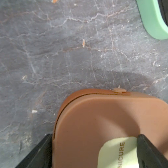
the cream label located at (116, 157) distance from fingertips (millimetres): 21
